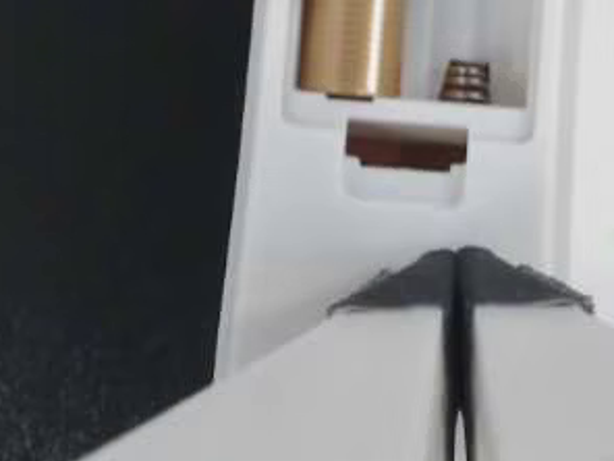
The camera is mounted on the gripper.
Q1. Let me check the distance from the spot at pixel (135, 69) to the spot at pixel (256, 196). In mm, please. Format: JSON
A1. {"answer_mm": 48}

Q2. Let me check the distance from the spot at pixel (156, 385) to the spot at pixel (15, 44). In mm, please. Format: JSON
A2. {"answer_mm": 63}

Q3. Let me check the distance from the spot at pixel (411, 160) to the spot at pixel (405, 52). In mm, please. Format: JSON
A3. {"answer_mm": 16}

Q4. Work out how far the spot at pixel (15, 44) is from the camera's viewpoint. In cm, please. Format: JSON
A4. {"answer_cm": 23.4}

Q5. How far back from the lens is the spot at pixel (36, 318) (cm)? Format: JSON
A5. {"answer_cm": 23.5}

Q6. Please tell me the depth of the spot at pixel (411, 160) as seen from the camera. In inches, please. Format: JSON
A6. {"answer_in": 7.7}

